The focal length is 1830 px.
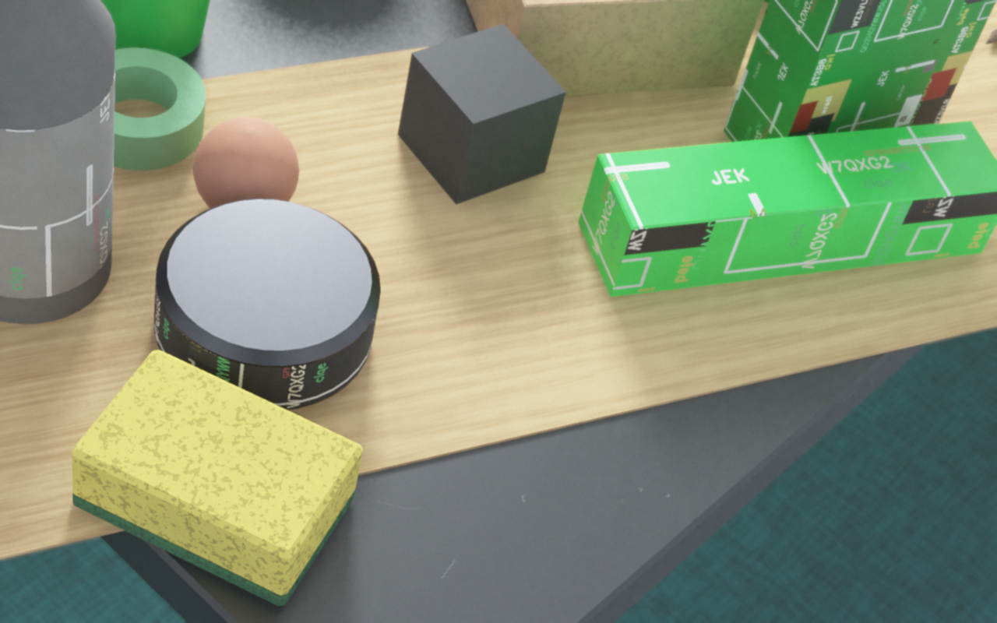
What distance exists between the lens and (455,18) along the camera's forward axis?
86.6 cm

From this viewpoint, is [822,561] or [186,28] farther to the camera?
[822,561]

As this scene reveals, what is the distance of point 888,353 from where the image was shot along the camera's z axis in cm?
77.0

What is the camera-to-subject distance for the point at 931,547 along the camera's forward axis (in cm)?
183.8

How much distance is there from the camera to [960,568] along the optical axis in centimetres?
182.7

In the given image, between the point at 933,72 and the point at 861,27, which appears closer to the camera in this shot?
the point at 861,27

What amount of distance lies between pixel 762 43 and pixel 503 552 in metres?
0.27

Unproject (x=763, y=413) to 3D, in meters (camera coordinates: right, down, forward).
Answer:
(0.107, 0.041, 0.735)

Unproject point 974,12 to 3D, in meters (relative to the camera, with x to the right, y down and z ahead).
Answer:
(0.206, -0.130, 0.792)

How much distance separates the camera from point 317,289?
690 millimetres

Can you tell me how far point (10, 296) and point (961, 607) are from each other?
1.31 metres

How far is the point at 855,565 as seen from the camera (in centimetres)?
180.7

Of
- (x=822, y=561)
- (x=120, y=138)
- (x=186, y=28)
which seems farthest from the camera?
(x=822, y=561)

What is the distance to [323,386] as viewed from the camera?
27.07 inches

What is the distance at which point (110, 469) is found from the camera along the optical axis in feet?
2.05

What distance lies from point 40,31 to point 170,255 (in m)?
0.11

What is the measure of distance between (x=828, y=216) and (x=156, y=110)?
290mm
